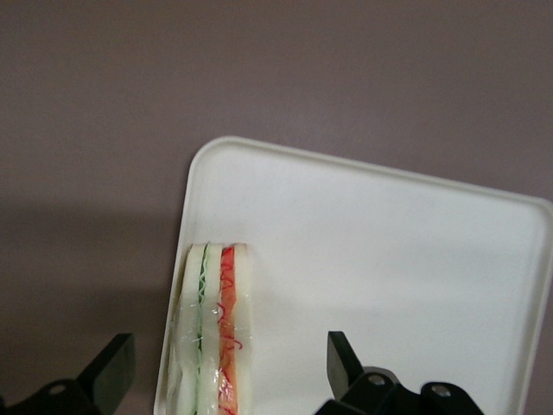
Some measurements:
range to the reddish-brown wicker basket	Not in the image
